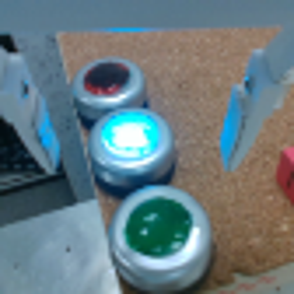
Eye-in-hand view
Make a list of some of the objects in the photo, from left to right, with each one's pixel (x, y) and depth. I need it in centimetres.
1. silver button with red top: [103, 85]; 32.1 cm
2. silver button with blue light: [127, 148]; 27.1 cm
3. silver button with green top: [159, 239]; 22.4 cm

